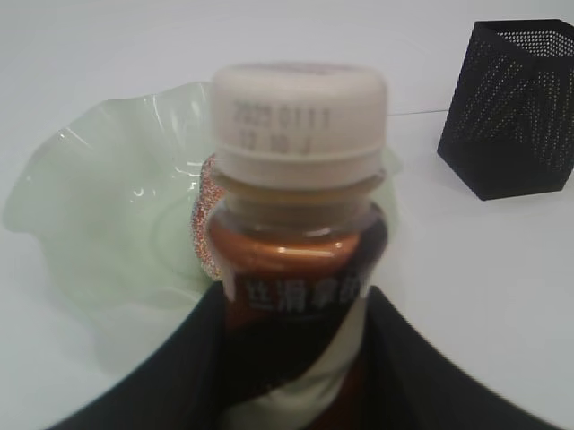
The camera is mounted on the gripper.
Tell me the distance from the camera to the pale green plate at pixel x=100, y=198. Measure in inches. 11.0
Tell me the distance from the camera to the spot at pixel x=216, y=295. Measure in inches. 4.3
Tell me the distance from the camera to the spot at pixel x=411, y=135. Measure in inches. 16.2
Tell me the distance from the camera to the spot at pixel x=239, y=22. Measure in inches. 25.9
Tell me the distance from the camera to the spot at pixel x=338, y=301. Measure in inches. 3.2
